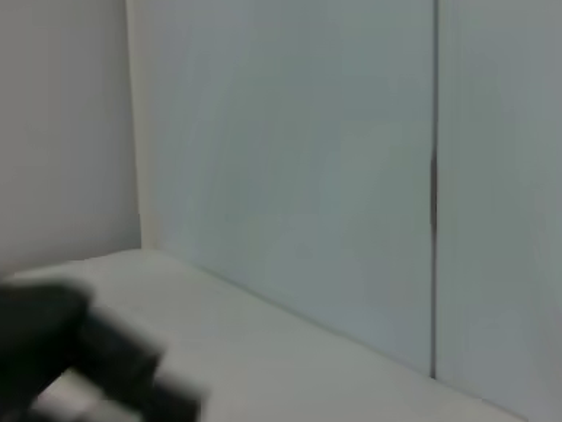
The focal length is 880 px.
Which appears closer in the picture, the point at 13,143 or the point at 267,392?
the point at 267,392

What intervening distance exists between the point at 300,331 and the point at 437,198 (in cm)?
17.8

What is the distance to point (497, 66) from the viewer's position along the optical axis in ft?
1.640

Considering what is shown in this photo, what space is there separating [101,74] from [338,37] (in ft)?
0.976

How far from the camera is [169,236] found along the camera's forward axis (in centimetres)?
84.4

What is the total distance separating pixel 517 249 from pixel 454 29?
13.7 cm

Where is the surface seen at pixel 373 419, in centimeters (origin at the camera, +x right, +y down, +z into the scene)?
(5.8, 13.0, 54.8)

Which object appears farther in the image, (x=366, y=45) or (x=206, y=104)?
(x=206, y=104)

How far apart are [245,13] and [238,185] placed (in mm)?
143

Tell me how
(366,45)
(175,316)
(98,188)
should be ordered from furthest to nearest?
(98,188) > (175,316) > (366,45)

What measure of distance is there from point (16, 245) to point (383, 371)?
0.374m

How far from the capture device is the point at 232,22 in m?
0.698

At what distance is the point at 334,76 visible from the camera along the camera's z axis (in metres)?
0.615

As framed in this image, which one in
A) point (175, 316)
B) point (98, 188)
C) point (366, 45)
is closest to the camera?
point (366, 45)

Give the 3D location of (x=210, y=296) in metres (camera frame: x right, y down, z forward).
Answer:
(-0.059, 0.072, 0.755)

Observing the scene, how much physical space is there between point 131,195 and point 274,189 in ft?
0.698

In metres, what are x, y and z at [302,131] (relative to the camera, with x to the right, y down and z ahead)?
(0.016, -0.059, 0.657)

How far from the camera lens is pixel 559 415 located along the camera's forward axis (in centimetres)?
52.1

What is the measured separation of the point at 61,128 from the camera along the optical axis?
2.666ft

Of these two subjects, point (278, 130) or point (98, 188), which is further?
point (98, 188)

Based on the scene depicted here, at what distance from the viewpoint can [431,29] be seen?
53.5 cm

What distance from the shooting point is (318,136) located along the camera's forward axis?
64.4 cm

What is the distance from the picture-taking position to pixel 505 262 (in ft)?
1.731
